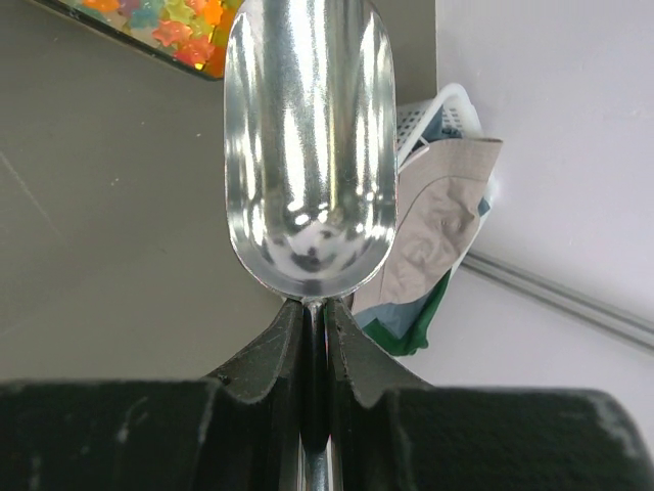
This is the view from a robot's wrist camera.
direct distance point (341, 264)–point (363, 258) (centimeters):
0.7
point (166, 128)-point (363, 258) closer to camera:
point (363, 258)
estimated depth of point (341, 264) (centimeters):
12.0
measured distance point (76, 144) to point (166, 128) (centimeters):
7.4
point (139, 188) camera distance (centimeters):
36.0
